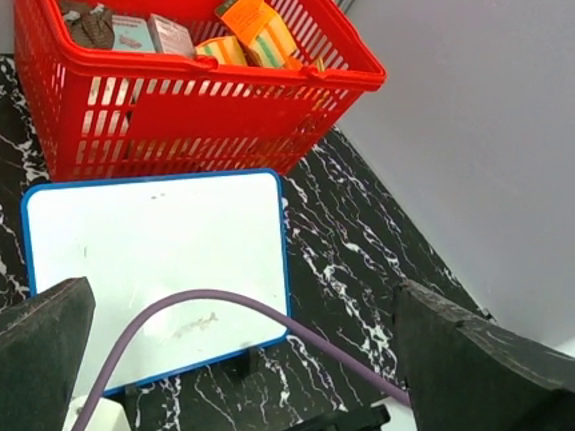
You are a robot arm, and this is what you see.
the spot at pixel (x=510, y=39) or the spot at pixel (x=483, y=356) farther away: the spot at pixel (x=510, y=39)
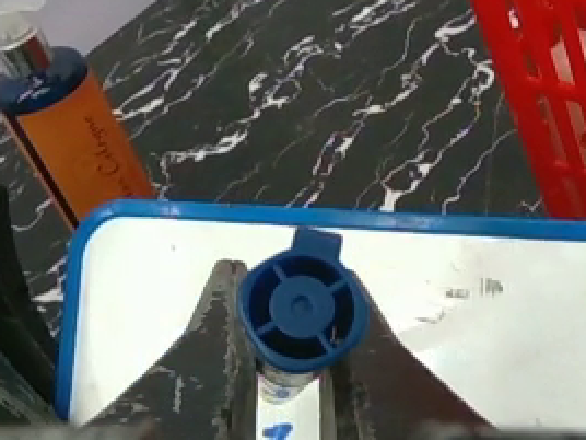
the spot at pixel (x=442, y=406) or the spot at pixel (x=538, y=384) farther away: the spot at pixel (x=538, y=384)
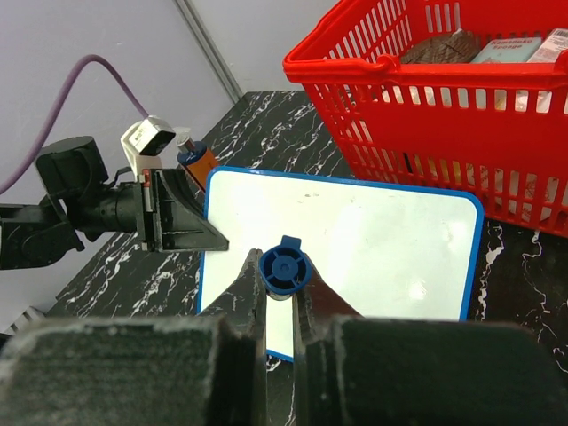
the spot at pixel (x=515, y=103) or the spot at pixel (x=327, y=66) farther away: the spot at pixel (x=327, y=66)
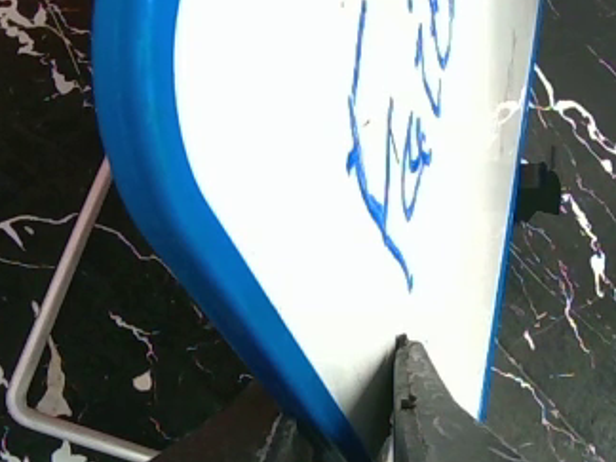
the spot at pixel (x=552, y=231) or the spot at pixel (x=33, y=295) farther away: the spot at pixel (x=552, y=231)
